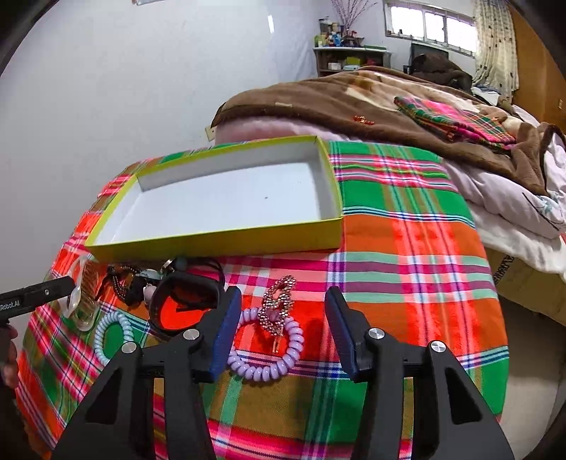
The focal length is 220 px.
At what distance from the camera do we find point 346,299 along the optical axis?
0.139 meters

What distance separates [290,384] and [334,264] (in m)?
0.092

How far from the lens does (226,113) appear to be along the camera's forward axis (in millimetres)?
475

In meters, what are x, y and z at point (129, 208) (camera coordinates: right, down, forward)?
(-0.223, -0.042, 0.262)

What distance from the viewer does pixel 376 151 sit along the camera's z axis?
0.858 ft

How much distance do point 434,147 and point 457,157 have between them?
57 mm

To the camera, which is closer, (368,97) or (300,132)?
(300,132)

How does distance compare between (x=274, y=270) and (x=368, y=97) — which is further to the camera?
(x=368, y=97)

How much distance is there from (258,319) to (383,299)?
0.281 ft

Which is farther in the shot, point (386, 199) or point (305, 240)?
point (386, 199)

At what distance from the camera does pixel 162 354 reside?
65mm

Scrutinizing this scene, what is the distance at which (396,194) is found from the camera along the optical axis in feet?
0.662

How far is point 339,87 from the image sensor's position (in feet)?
1.755

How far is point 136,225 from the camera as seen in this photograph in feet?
0.762

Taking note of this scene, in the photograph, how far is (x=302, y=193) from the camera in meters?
0.219

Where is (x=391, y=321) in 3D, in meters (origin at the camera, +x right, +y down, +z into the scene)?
(0.072, 0.055, 0.122)

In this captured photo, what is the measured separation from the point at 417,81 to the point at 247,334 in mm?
1785
